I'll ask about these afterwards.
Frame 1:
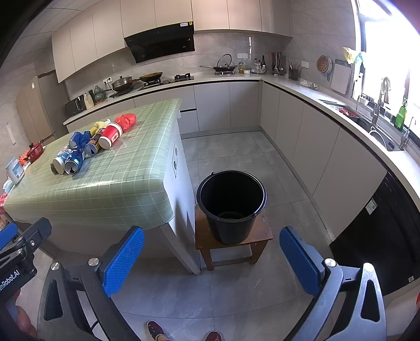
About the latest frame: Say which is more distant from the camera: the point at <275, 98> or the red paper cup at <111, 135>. The point at <275, 98>.
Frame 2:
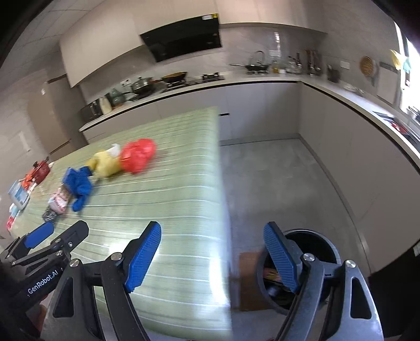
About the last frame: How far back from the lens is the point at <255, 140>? 73.1 in.
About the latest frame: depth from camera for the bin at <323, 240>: 13.3 in.
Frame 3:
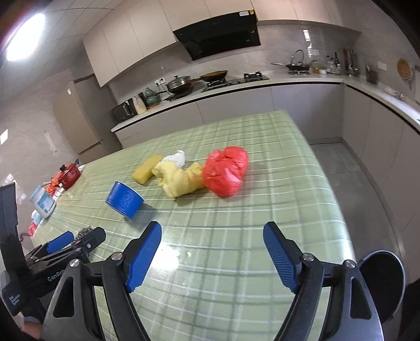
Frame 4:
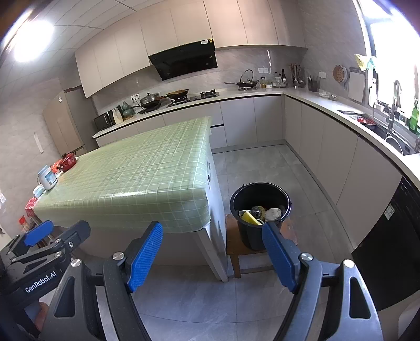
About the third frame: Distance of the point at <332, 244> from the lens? 6.2 in.
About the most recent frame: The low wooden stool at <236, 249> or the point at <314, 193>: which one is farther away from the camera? The point at <314, 193>.
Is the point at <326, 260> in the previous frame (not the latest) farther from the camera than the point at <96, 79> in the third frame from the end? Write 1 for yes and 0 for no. 0
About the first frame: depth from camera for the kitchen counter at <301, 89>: 45.7 in.
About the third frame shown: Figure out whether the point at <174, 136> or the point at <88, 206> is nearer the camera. The point at <88, 206>.
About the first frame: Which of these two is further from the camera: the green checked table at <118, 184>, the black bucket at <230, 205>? The black bucket.
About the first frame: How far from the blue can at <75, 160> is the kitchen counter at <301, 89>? 66.4 in.
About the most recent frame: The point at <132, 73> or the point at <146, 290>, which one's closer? The point at <146, 290>.
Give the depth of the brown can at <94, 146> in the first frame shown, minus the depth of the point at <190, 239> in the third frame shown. 7.6 in.
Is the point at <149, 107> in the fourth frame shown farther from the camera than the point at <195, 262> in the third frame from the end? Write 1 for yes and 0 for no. 1
